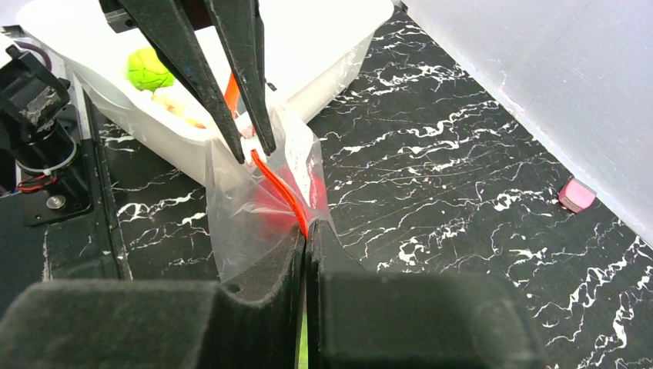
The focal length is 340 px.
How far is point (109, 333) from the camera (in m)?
0.030
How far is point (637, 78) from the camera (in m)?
0.491
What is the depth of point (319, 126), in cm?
55.3
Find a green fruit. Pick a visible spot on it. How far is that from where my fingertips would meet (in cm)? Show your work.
Where the fingertips would meet: pixel (308, 226), depth ≈ 14.9 cm
Green fruit: pixel (150, 76), depth ≈ 48.1 cm
Forward = object depth - fingertip depth = 48.1 - 14.9 = 33.2 cm
Right of the fingertips ≈ -24.8 cm
Down from the fingertips ≈ -17.9 cm
Straight-line distance = √(forward² + right² + down²) = √(33.2² + (-24.8)² + (-17.9)²) = 45.1 cm
